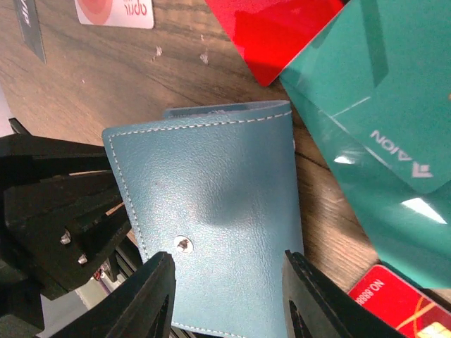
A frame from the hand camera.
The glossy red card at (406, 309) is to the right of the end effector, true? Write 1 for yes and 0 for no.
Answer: 1
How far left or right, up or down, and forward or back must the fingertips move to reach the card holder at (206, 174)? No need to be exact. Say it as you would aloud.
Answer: one centimetre left, three centimetres up, two centimetres forward
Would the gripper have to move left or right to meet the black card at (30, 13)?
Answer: left
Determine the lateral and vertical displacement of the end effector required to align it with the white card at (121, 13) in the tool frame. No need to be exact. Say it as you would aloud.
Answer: six centimetres left, nine centimetres up
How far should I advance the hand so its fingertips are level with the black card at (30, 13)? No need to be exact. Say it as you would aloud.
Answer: twenty centimetres
